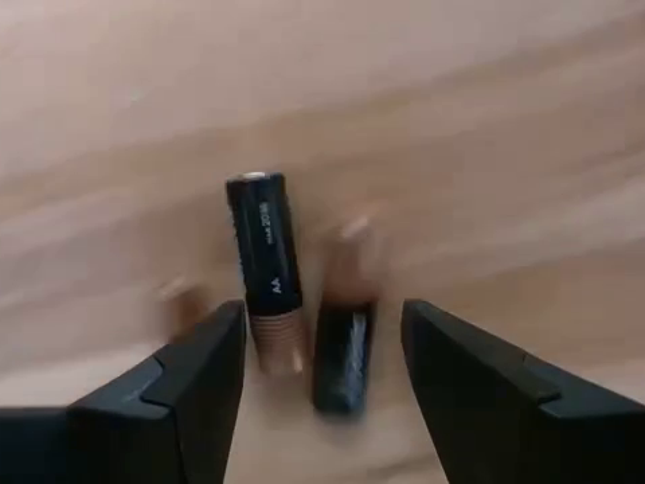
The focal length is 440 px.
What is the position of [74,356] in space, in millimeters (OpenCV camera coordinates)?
(-73, 34, 123)

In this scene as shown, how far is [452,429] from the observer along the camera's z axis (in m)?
0.083

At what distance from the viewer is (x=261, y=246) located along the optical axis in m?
0.105

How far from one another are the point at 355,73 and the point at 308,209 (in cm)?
3.5

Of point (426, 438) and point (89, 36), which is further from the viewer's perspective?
point (426, 438)

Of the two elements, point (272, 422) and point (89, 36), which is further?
point (272, 422)

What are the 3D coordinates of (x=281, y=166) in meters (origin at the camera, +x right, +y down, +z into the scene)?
(-0.011, -0.019, 0.112)

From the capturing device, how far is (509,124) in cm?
11.0

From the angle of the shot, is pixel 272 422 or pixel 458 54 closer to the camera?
pixel 458 54

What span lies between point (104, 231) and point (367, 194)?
2.83 inches

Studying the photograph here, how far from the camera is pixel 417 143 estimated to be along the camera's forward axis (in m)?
0.111

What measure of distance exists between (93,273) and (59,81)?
51 mm

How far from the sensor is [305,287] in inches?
4.69

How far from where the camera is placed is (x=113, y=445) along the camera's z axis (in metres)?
0.038

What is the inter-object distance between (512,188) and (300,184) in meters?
0.054

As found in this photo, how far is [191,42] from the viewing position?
10.5 centimetres

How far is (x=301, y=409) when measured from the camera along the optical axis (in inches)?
5.00
